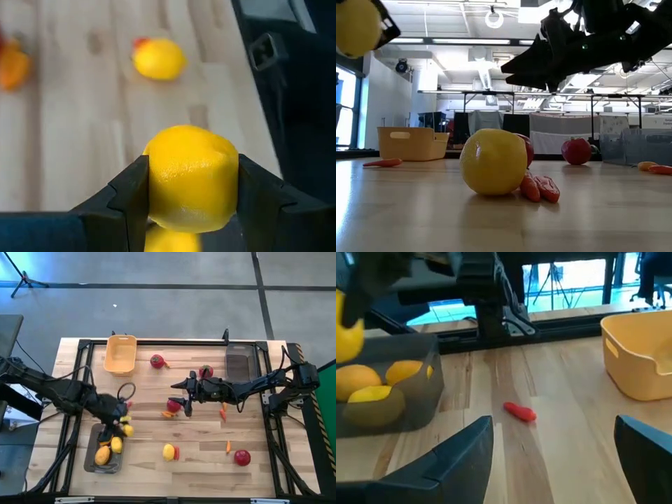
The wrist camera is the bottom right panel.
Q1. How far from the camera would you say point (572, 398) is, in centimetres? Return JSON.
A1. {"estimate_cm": 37.7}

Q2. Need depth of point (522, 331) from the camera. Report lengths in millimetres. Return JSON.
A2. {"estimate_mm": 539}

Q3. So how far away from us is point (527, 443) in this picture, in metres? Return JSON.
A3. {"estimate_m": 0.316}

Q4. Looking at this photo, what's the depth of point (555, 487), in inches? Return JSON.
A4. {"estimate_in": 10.3}

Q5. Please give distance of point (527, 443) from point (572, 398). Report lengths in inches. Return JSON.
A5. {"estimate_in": 4.2}

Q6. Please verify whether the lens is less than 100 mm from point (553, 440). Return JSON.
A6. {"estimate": false}

